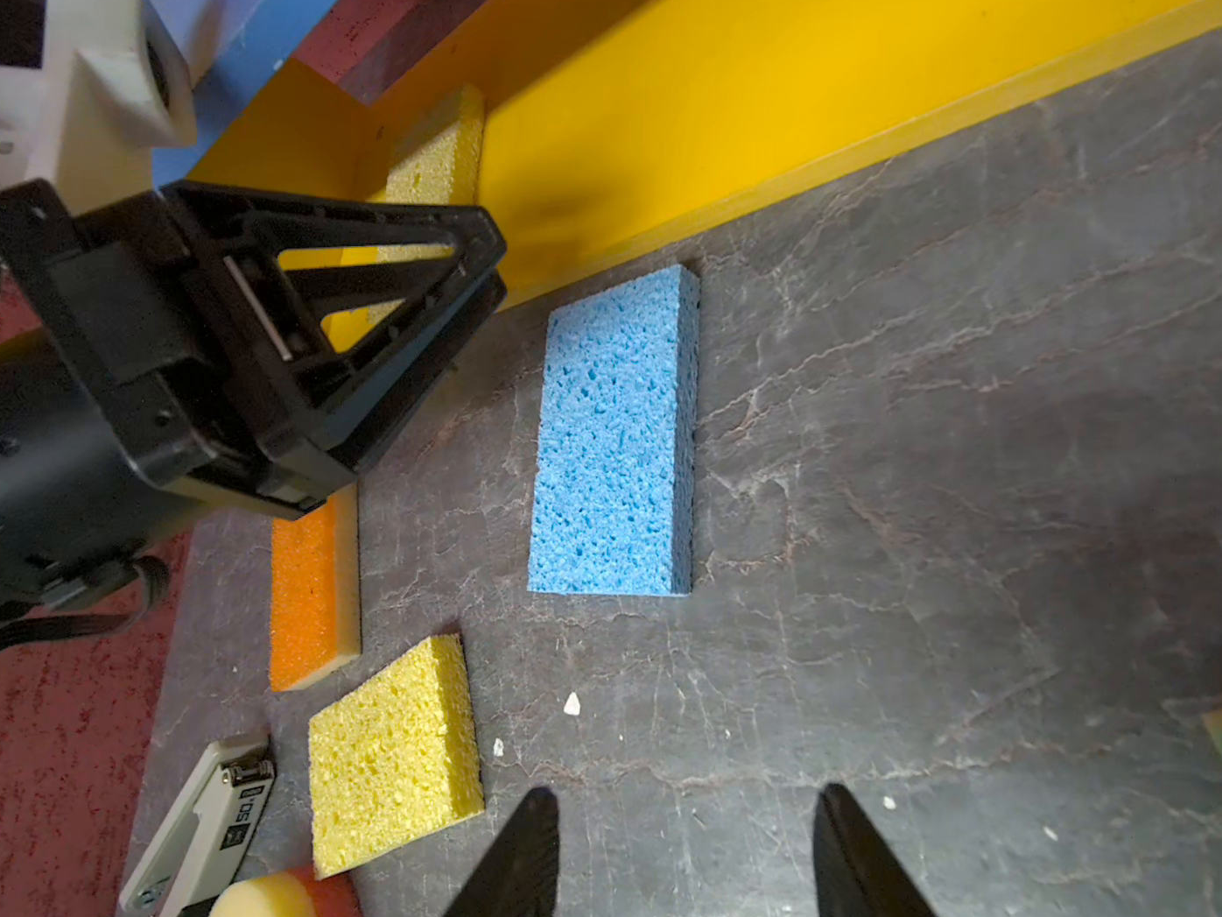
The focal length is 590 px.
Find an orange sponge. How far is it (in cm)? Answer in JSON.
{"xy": [316, 545], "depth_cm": 35.4}
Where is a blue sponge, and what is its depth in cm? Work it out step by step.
Position in the image: (620, 384)
Edges: (609, 594), (619, 286)
Size in the image = √((619 − 609)² + (594 − 286)²) = 308 px
Actual size ≈ 11.8 cm
Depth = focal length × actual size ÷ size in the image = 590 × 11.8 ÷ 308 = 22.6 cm
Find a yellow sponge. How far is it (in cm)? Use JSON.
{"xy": [392, 742], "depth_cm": 28.0}
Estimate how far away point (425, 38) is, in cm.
44.8
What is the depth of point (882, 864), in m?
0.075
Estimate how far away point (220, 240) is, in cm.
14.4
